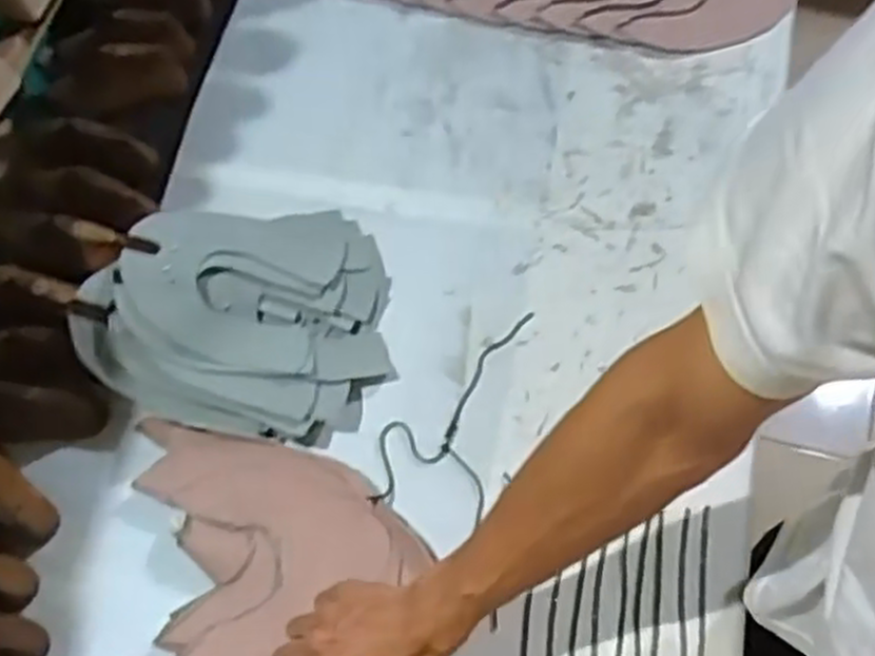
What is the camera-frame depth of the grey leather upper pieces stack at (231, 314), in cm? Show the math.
Edges: (68, 327), (380, 327)
Actual size parallel to the image plane: about 26.3 cm
Apparent size = 380 - 68 = 312 px
Focal length: about 840 px
Depth = focal length * actual size / apparent size = 840 * 26.3 / 312 = 70.8 cm
